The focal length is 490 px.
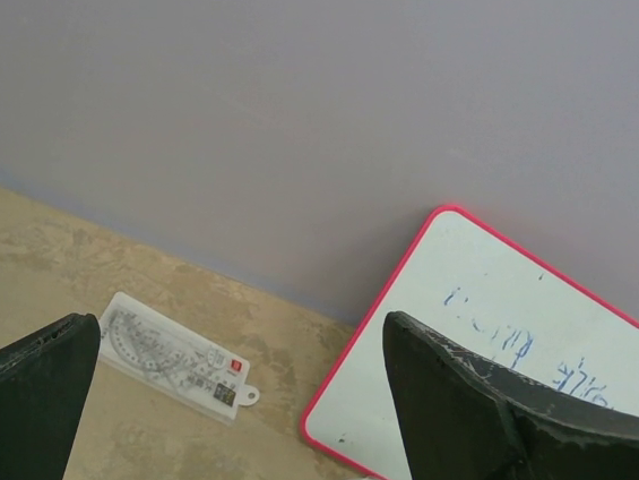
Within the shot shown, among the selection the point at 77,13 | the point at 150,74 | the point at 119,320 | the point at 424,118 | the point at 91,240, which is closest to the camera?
the point at 77,13

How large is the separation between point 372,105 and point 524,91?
130 mm

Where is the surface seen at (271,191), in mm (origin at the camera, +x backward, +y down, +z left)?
(-526, -52, 53)

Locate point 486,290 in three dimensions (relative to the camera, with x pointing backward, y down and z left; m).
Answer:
(-0.543, 0.054, -0.177)

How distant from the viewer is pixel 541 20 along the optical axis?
0.405 metres

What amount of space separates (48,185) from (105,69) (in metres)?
0.177

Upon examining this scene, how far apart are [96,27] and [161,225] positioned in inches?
9.30

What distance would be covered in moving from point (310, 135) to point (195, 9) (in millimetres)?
154

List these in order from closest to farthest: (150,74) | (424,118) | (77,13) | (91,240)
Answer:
1. (77,13)
2. (150,74)
3. (424,118)
4. (91,240)

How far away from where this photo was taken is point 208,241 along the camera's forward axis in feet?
1.918

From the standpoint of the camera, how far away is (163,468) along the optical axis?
1.457ft

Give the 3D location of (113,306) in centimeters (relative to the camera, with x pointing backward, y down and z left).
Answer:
(-50.6, 7.2, 22.4)

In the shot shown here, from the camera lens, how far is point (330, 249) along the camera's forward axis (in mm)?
589

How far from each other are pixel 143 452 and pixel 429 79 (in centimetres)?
42.9

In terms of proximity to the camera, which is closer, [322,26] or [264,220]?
[322,26]

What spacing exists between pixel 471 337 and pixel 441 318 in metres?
0.040

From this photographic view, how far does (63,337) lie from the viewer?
4.56 inches

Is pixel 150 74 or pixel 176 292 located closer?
pixel 150 74

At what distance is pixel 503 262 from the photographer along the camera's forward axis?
54.2 cm

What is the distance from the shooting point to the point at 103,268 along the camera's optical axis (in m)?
0.528

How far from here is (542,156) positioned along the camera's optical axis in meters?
0.490

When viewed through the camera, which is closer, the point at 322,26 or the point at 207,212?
the point at 322,26

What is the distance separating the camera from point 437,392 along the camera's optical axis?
106 millimetres
